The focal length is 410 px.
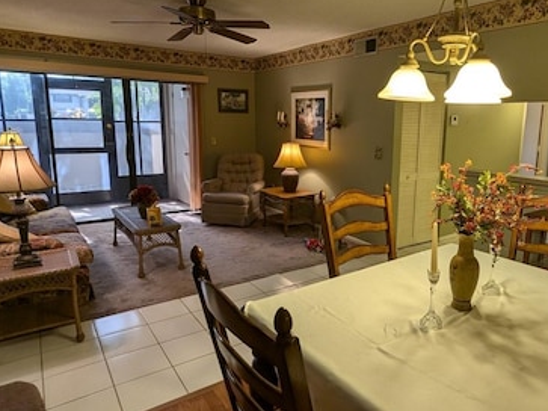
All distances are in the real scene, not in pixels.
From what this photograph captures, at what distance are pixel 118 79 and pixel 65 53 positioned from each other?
0.86 meters

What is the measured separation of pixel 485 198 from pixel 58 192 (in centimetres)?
650

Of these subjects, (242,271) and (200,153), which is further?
(200,153)

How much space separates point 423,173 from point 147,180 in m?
4.67

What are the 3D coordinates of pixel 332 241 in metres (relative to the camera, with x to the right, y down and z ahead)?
(0.30, 0.17, 2.00)

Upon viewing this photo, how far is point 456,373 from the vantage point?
109cm

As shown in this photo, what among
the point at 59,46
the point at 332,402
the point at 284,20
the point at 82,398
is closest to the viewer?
the point at 332,402

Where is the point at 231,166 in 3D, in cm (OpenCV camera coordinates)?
(-56, -58, 614)

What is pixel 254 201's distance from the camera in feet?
18.4

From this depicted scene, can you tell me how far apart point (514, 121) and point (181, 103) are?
489 centimetres

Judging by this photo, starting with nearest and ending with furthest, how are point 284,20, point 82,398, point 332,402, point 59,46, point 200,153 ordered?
point 332,402 < point 82,398 < point 284,20 < point 59,46 < point 200,153

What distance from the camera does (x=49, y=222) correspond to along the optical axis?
445 centimetres

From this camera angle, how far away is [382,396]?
1.03 m

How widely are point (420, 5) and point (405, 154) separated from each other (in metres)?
1.44

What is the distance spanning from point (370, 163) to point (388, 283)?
9.44ft

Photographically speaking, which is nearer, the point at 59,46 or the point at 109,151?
the point at 59,46

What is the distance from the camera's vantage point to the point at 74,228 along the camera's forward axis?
4.30 m

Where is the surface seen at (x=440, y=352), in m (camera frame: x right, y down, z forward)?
(0.51, 0.44, 1.19)

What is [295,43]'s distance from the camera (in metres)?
5.02

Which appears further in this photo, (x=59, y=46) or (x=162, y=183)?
(x=162, y=183)

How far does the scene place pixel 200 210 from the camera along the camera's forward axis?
644 centimetres

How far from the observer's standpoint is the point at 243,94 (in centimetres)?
653

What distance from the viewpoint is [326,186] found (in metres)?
5.17
